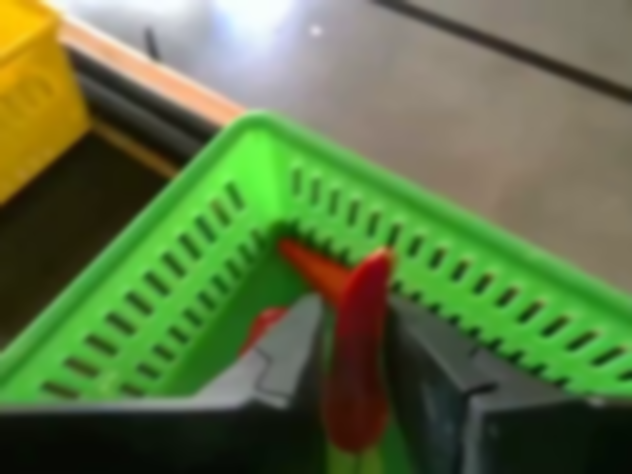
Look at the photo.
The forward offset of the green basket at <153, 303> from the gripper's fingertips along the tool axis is 0.012 metres.
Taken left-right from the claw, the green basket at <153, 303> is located 0.058 metres left.
